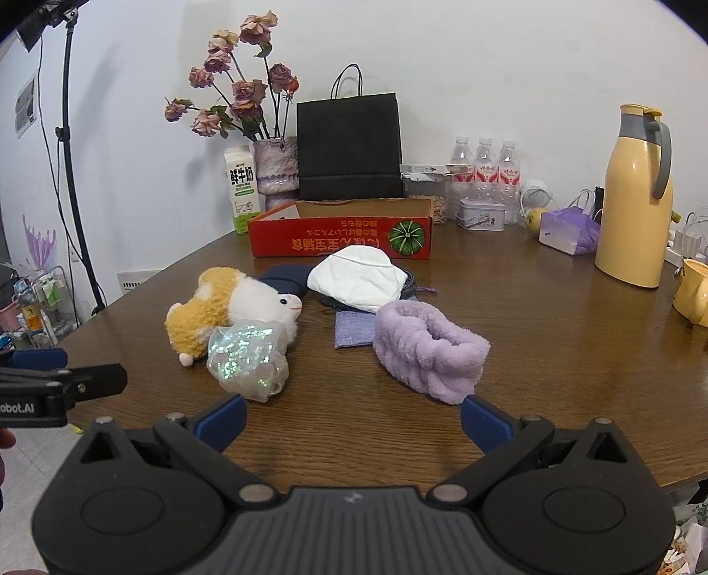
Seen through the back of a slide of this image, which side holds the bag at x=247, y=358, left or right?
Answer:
right
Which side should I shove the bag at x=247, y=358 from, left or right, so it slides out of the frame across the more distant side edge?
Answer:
left
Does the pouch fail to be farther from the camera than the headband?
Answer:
no
